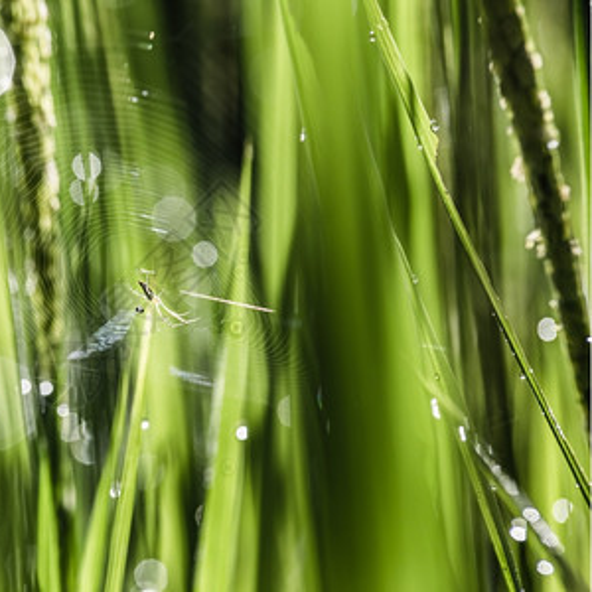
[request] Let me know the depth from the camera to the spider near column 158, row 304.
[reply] ~258 millimetres
